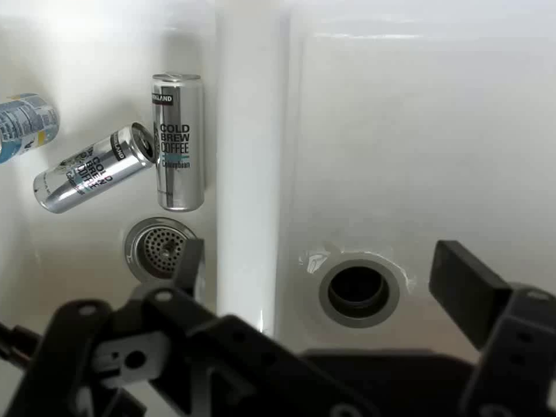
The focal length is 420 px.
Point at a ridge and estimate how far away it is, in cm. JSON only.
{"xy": [248, 174], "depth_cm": 33.0}
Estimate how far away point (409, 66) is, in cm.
51.0
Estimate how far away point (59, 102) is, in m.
0.533
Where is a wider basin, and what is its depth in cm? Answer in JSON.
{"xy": [442, 144], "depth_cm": 54.0}
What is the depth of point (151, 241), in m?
0.597
